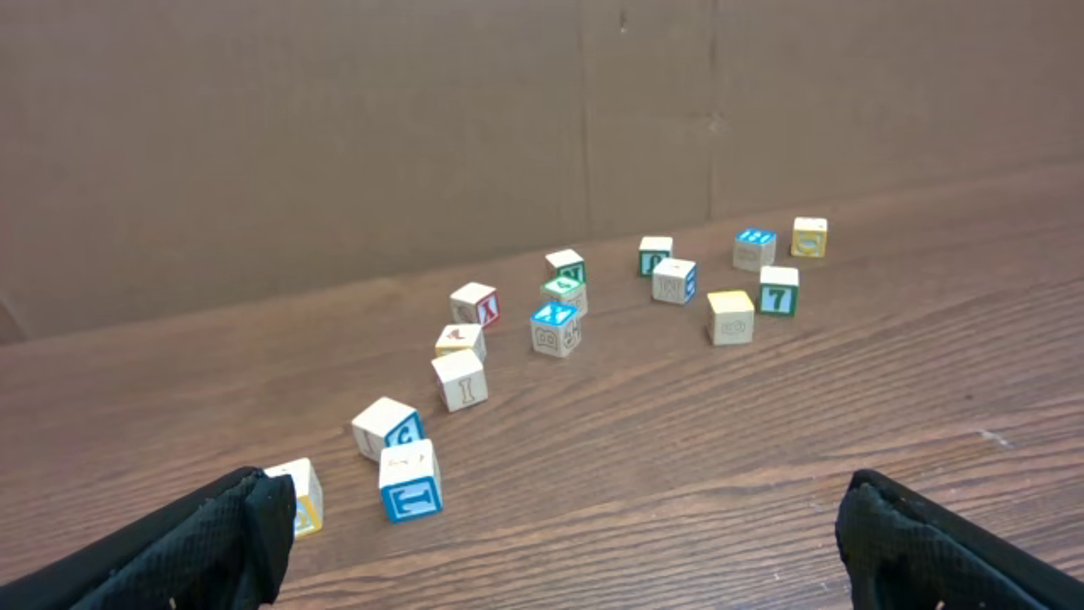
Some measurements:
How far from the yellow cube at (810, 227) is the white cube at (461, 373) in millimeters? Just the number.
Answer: 377
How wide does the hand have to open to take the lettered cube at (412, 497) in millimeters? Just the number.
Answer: 33
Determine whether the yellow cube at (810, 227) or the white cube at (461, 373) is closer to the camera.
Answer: white cube
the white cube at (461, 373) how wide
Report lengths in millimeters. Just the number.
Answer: 31
